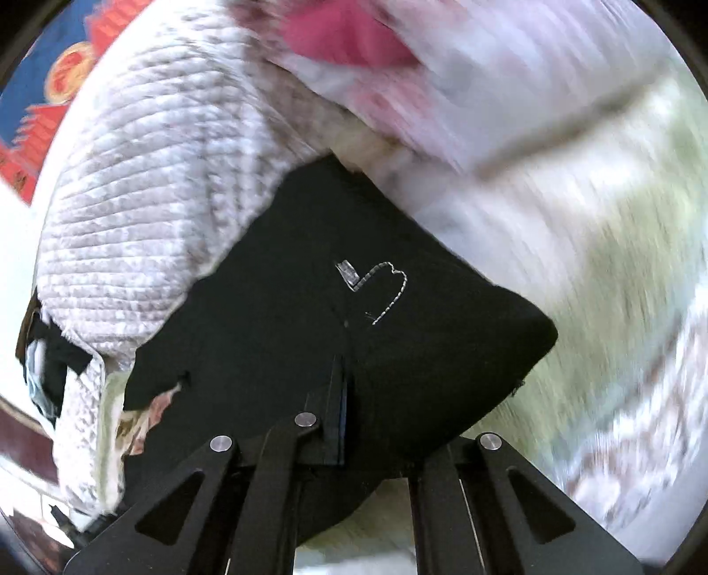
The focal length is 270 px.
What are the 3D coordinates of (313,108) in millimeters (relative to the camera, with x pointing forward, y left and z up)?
(384, 66, 324)

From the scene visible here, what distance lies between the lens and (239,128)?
0.372 m

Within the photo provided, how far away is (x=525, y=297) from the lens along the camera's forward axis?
10.7 centimetres

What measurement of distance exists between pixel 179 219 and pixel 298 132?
266 millimetres

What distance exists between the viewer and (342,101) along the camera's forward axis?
342 mm

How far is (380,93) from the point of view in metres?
0.231

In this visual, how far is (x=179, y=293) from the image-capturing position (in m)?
0.493

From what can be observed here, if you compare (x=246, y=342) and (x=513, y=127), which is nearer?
(x=513, y=127)

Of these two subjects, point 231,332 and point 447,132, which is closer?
point 447,132

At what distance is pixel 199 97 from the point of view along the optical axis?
30.9 centimetres

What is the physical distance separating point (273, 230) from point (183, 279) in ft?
1.071

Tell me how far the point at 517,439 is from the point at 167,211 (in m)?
0.563

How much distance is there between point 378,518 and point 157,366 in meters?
0.417

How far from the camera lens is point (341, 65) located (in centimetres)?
26.9

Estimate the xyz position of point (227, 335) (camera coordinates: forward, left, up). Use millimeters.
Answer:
(252, 125, -40)

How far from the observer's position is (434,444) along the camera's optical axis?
71 millimetres

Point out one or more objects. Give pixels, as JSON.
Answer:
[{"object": "pants", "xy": [310, 310]}]

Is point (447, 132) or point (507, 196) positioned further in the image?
point (447, 132)
